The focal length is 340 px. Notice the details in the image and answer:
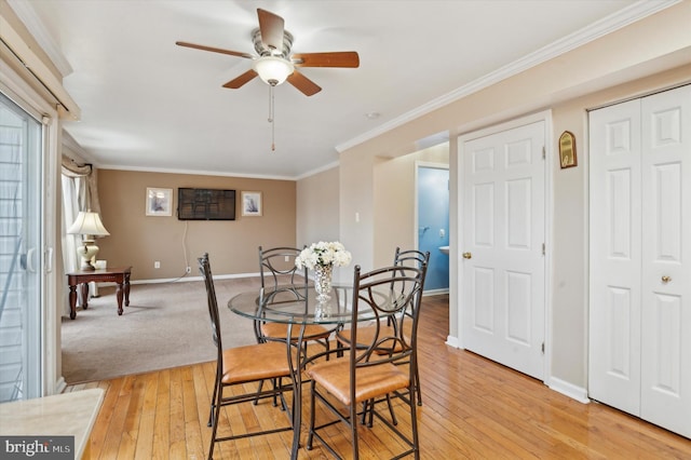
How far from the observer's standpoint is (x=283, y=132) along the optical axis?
4281mm

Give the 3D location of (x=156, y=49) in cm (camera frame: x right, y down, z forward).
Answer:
(-127, -121, 225)

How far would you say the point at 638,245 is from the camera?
6.81ft

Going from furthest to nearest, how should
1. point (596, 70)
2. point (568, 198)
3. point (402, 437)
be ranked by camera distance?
1. point (568, 198)
2. point (596, 70)
3. point (402, 437)

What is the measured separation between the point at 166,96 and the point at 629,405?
4233 mm

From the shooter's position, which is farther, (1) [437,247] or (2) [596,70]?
(1) [437,247]

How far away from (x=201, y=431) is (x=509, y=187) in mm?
2784

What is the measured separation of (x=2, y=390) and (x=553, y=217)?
11.8 feet

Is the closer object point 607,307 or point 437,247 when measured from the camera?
point 607,307

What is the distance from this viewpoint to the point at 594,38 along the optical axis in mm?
2016

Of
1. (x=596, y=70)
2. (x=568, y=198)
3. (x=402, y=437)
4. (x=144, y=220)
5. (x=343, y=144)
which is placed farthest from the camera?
(x=144, y=220)

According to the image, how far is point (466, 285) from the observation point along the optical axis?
316 centimetres

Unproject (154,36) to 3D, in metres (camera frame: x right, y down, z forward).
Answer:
(-1.19, -1.21, 2.10)

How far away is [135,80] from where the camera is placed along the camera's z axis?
2.73 metres

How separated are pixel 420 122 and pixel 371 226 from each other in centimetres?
144

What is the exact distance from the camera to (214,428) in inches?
65.4

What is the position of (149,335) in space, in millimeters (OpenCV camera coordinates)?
(-2096, 1126, 3598)

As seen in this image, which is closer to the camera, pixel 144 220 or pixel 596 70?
pixel 596 70

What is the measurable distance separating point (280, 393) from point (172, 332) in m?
2.21

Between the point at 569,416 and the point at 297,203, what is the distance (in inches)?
265

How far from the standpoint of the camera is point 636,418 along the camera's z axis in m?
2.06

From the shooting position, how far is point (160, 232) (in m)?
6.81

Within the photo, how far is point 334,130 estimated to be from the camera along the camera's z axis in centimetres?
416
